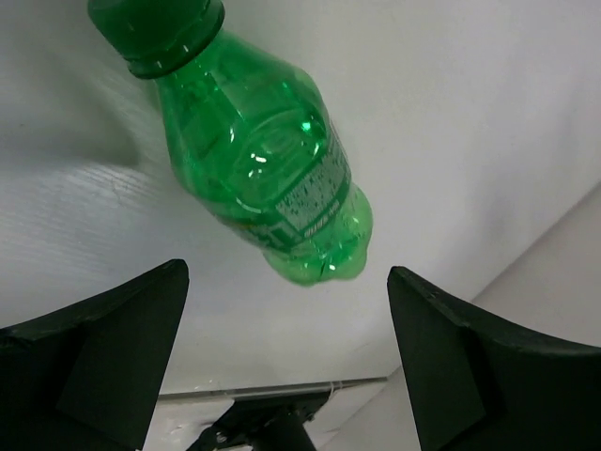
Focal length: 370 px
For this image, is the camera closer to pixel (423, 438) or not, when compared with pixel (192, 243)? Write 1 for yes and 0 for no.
1
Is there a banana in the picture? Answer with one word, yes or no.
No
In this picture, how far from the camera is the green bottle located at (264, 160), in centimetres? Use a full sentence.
The photo places the green bottle located at (264, 160) at a depth of 12 cm.
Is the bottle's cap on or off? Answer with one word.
On
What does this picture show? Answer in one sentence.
A green plastic bottle with a green cap is on a pale surface, with two dark gripper fingers reaching in from the lower corners.
